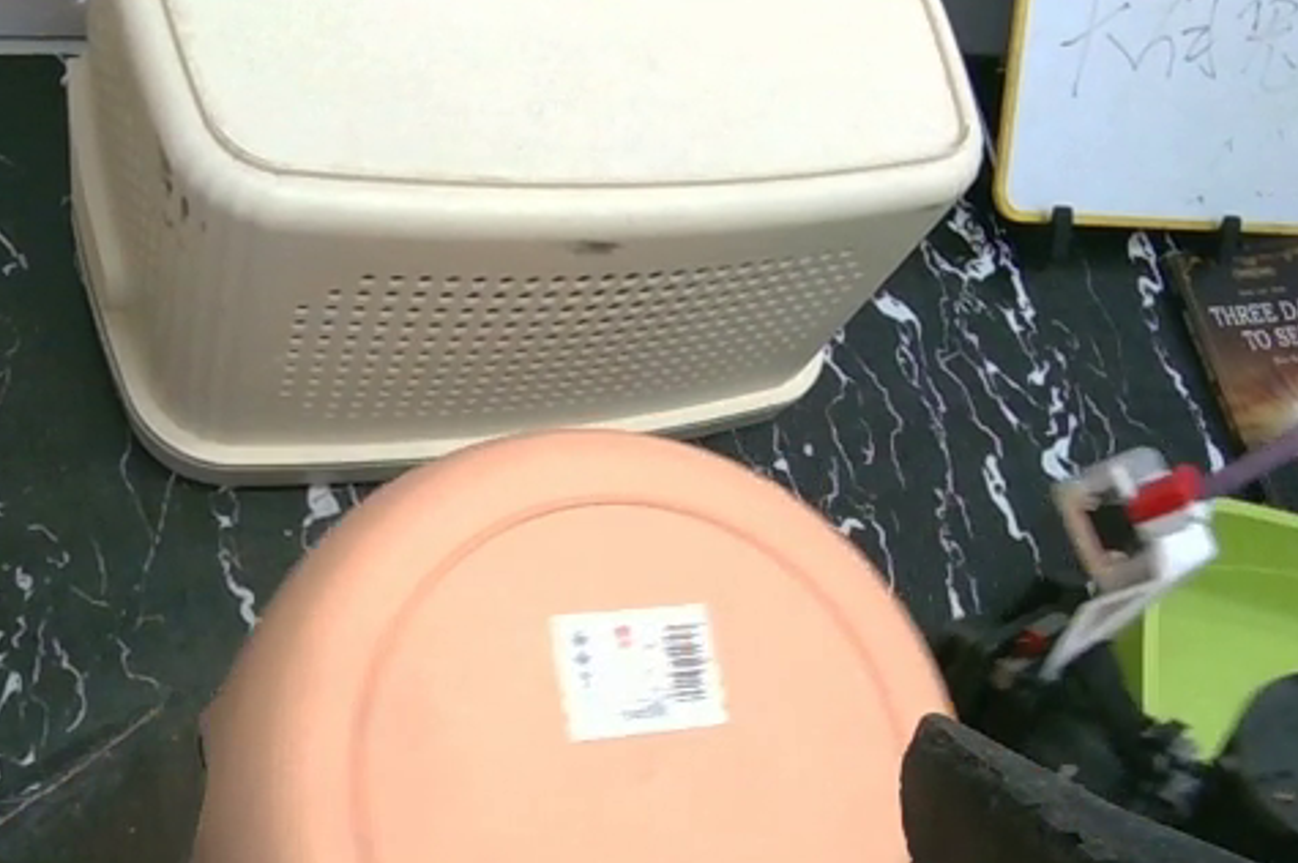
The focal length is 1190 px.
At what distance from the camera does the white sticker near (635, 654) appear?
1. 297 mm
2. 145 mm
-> 1.
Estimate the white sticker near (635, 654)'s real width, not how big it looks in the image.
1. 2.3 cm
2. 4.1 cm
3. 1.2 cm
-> 2.
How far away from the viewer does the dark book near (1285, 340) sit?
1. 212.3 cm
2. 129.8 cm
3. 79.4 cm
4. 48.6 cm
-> 3.
